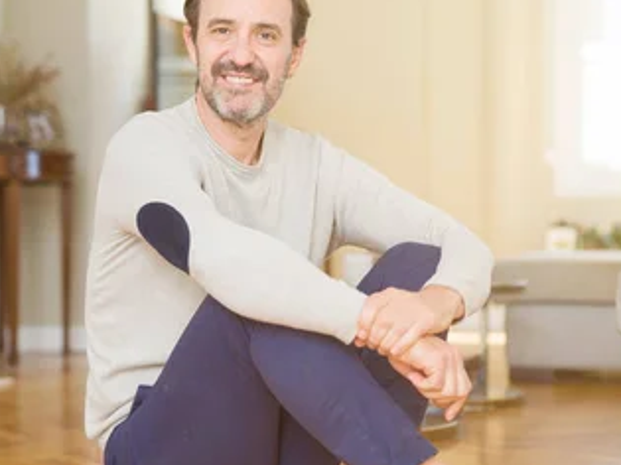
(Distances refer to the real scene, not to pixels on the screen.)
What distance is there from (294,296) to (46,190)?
15.1 ft

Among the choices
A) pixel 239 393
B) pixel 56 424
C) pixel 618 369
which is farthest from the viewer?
pixel 618 369

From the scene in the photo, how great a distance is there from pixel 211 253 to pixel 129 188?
223mm

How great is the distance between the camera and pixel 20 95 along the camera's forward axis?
565 cm

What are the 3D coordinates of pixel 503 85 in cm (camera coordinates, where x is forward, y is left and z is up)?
(725, -108, 82)

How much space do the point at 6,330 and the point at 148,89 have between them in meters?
1.40

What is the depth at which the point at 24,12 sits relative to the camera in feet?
19.9

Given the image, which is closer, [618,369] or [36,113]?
[618,369]

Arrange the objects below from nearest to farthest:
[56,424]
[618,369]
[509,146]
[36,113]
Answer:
[56,424] < [618,369] < [36,113] < [509,146]

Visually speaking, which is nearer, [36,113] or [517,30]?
[36,113]

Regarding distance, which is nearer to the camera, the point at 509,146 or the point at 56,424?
the point at 56,424

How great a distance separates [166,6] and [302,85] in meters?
1.24

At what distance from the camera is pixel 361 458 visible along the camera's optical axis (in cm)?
164

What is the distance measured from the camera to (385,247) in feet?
6.94

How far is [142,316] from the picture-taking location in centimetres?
197

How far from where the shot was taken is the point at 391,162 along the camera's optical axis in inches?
298

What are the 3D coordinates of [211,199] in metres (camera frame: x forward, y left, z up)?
(1.89, 0.14, 0.05)

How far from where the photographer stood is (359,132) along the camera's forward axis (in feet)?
25.0

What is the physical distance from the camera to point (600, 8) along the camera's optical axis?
23.4ft

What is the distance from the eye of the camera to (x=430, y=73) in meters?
7.49

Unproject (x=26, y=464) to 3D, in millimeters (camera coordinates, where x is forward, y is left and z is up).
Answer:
(2873, 636, -519)

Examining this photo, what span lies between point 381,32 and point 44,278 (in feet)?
8.77

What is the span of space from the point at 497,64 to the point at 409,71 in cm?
55
